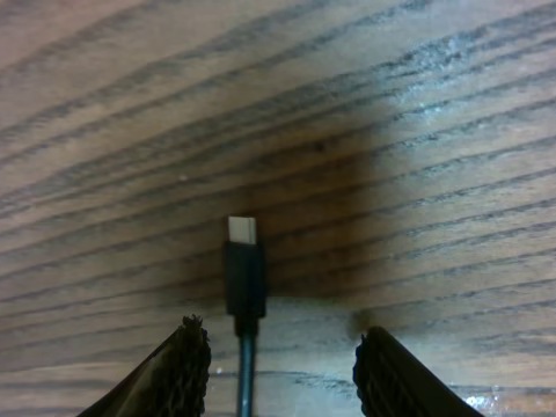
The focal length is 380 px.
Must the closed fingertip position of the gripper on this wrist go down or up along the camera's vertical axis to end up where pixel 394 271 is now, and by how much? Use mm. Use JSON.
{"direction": "up", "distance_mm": 17}

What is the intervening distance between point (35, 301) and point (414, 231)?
0.115 meters

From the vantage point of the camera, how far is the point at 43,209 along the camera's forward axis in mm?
112

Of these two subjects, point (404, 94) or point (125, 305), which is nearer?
point (404, 94)

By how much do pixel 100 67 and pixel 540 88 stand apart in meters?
0.112

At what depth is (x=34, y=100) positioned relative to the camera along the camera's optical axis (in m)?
0.107

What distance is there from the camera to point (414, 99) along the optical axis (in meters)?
0.092

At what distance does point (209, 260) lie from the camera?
0.107 m

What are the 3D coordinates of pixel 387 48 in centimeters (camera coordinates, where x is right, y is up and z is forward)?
(2.7, 3.9, 9.1)

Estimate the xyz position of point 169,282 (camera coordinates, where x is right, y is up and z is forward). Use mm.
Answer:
(-31, -21, 110)

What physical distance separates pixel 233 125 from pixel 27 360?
10.1 cm

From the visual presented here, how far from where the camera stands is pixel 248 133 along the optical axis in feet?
0.326

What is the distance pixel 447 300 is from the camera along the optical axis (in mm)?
99

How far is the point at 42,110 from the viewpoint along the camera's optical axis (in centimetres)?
10.7

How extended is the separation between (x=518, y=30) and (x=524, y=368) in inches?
3.44

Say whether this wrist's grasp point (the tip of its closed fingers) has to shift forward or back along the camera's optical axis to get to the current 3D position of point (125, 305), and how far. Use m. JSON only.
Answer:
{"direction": "forward", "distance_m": 0.019}

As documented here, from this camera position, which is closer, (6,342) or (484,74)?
(484,74)

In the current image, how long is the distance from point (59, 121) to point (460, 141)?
10.8 centimetres

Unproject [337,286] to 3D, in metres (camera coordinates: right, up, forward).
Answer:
(0.017, -0.022, 0.103)

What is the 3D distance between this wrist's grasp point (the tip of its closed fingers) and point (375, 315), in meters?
0.025

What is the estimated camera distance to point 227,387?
4.48 inches

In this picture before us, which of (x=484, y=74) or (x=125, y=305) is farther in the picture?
(x=125, y=305)

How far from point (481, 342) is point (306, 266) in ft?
0.170

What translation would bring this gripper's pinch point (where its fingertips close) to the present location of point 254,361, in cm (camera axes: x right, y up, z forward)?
(-1.0, -1.1, 1.6)

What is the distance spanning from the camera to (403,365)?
70 millimetres
